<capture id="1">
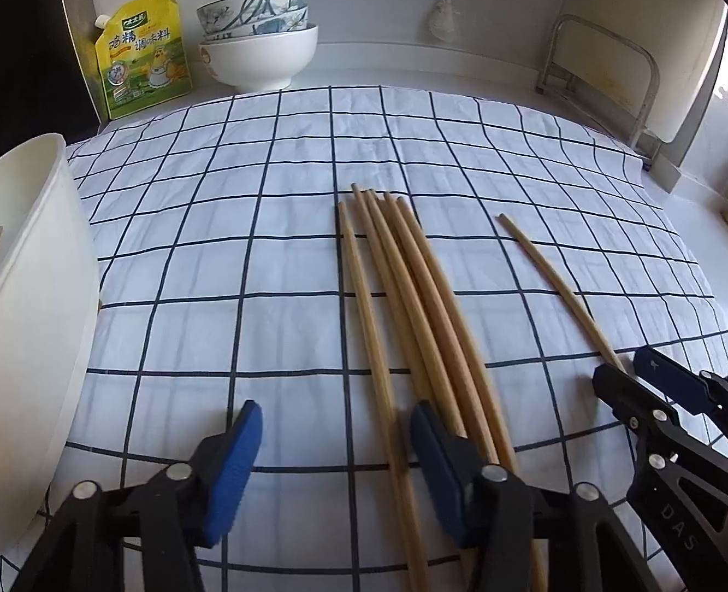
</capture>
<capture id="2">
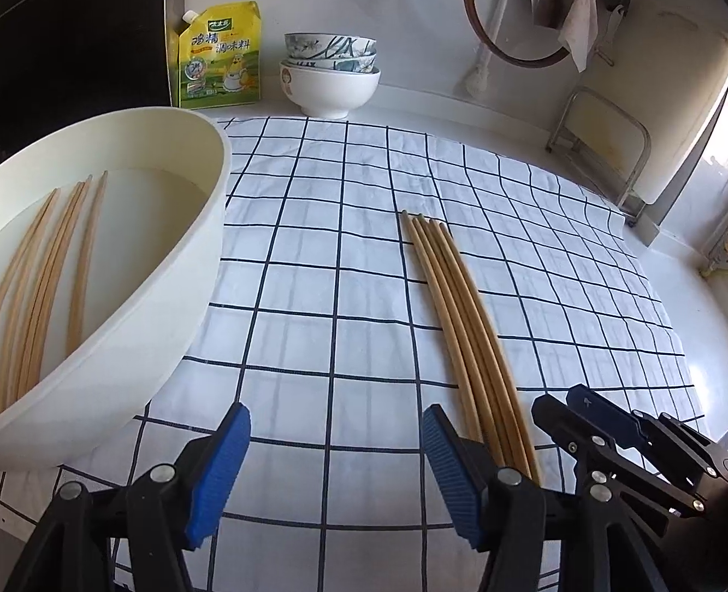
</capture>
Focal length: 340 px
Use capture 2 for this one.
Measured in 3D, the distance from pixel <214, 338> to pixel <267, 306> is 0.037 m.
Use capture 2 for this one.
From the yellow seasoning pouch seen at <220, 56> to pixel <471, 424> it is 0.537 m.
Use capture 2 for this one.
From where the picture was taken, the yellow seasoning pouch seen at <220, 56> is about 0.365 m away.
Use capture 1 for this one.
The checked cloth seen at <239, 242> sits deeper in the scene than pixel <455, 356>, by 0.040 m.
